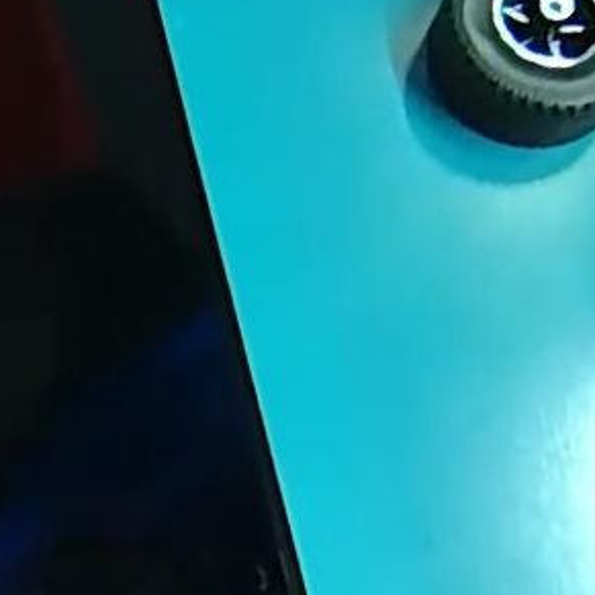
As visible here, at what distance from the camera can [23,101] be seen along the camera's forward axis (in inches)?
26.15

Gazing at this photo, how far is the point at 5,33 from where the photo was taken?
0.634m

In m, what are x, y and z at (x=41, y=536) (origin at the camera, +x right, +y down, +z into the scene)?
(-0.187, 0.175, 0.814)

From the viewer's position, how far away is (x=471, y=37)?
0.707 feet

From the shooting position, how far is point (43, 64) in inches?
25.58

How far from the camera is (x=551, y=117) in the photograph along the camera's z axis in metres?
0.217

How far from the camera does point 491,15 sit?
0.725 ft

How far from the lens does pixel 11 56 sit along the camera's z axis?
2.113ft

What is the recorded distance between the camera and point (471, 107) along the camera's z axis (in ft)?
0.724

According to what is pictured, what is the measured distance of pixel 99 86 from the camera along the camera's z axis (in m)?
0.678
